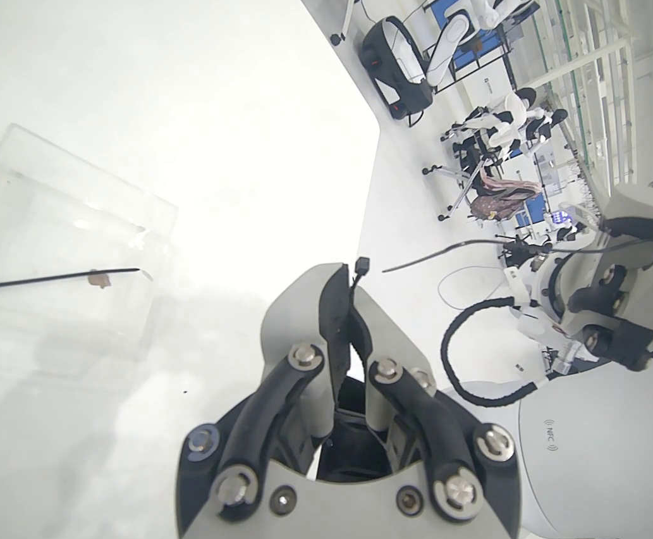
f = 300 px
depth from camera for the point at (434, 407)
0.071 m
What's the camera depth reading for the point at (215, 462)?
0.065 m
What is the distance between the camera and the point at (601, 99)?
4.400 m
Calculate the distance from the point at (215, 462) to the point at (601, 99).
6.786 m
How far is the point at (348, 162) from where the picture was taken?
0.512 m
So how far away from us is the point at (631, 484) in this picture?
0.268 m
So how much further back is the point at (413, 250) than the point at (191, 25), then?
2.061 m
